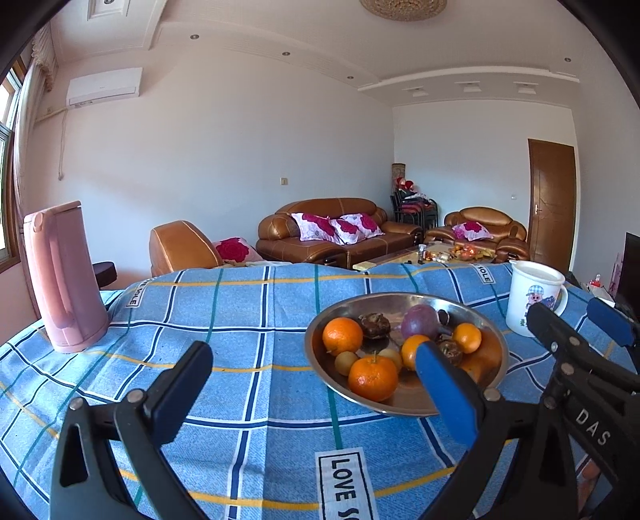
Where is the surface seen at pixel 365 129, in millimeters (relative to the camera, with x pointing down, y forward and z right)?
(-2425, 3530, 875)

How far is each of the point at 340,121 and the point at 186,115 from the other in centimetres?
225.0

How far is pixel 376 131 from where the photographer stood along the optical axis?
371.3 cm

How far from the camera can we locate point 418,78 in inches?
99.59

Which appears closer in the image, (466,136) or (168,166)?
(168,166)

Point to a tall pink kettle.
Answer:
(60, 276)

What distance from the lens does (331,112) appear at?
9.969ft

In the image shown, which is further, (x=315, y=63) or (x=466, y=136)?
(x=466, y=136)

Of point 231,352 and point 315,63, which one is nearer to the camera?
point 231,352

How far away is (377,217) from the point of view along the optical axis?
350.2 cm

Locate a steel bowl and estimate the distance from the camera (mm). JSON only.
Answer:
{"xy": [400, 297], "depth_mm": 352}

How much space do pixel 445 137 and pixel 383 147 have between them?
1166 mm

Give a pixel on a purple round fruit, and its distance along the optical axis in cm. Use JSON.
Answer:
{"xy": [420, 322], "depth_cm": 25.8}

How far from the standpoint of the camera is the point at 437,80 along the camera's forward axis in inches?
96.22

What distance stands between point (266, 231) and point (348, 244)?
88.7 centimetres

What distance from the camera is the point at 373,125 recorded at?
3637mm

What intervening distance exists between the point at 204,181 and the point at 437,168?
3692 mm

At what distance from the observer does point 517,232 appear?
2.539 metres

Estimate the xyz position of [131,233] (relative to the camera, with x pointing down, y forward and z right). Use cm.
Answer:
(-38.5, 183.4, -172.0)

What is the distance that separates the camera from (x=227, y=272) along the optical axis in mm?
387

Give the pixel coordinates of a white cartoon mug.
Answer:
(534, 298)
